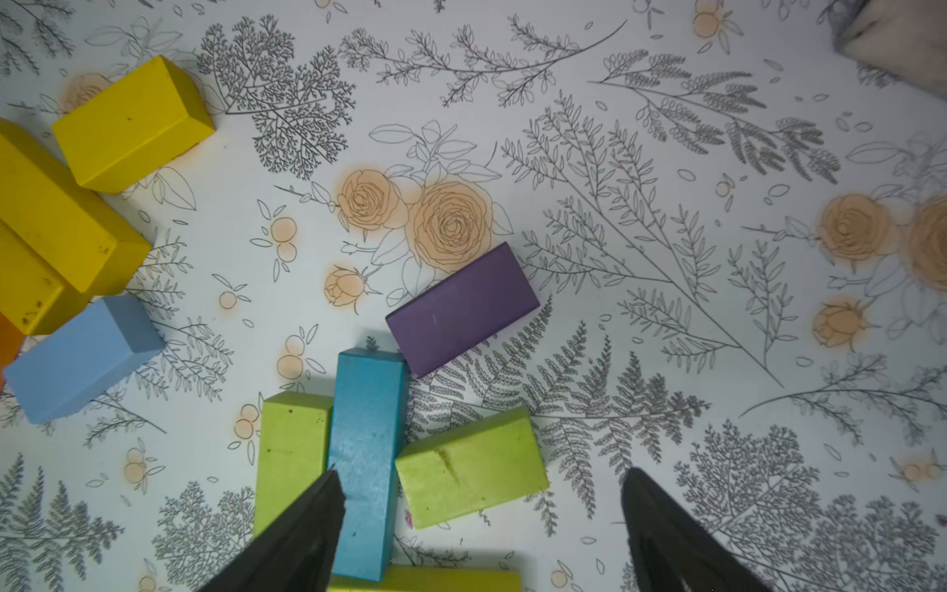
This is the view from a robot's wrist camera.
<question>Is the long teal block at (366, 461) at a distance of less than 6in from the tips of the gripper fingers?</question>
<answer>yes</answer>
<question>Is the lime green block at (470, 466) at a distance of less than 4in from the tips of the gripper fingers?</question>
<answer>yes</answer>
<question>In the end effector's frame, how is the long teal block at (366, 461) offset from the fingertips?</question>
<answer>left: 2.0in, then down: 1.4in, then forward: 1.5in</answer>
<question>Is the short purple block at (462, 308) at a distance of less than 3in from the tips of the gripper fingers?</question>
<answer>yes</answer>
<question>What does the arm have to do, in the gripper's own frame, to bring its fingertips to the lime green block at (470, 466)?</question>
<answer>left: 0.2in, then down: 1.4in, then forward: 1.3in</answer>
